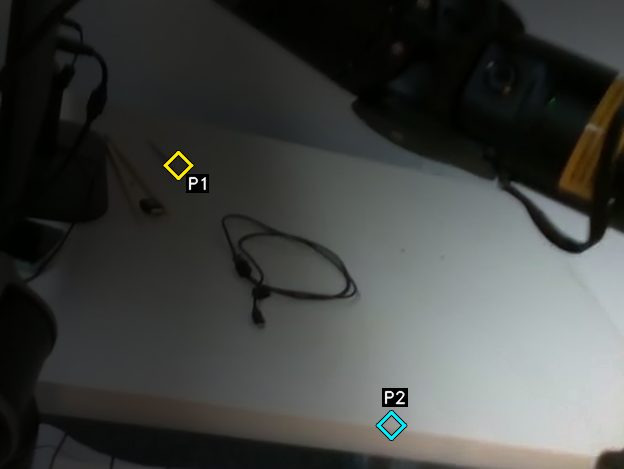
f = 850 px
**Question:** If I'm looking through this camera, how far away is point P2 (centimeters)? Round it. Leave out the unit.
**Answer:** 69

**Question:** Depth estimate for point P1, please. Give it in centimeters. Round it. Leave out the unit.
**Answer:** 103

